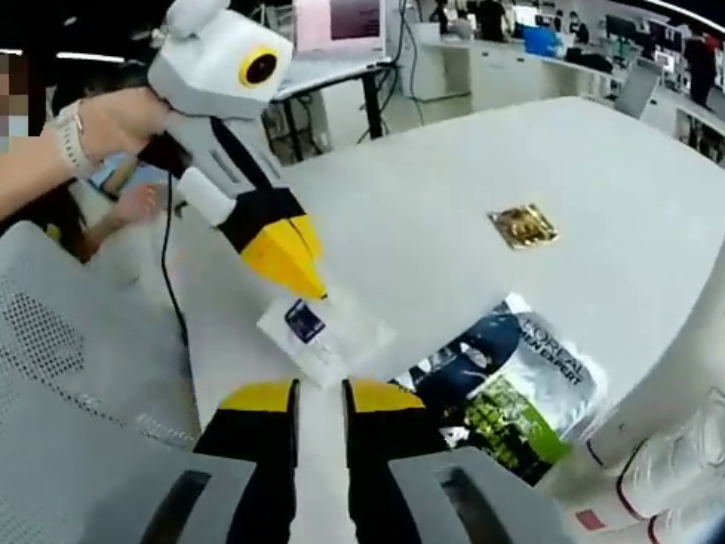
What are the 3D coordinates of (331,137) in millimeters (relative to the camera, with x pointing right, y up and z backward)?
(-184, 850, -1847)

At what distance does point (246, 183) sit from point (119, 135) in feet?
0.37

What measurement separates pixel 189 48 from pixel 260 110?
7.0cm

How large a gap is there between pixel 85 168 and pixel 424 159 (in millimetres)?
425

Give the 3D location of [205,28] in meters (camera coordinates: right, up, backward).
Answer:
(-0.082, 0.132, -0.117)

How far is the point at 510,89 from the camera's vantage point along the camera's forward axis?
208.7cm

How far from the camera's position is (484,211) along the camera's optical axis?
32.9 centimetres

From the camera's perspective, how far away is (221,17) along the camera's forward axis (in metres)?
0.12

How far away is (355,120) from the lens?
185.0cm

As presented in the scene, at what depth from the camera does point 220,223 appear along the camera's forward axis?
0.15 meters

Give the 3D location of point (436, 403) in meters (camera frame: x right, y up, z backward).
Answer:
(0.047, -0.082, -0.180)

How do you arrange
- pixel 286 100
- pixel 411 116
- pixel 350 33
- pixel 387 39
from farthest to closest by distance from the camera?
pixel 411 116, pixel 350 33, pixel 387 39, pixel 286 100

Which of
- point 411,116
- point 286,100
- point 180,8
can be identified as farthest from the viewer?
point 411,116

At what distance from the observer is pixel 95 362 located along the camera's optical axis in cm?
15.7

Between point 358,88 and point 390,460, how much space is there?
2.04 metres

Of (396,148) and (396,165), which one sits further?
(396,148)

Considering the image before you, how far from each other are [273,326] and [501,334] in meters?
0.16

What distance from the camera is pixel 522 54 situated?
181.7cm

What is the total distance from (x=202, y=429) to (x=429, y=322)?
18.1 cm

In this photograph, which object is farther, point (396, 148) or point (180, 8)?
point (396, 148)

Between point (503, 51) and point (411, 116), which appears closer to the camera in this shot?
point (503, 51)

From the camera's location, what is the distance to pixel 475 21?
2919mm

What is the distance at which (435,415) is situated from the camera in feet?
0.57
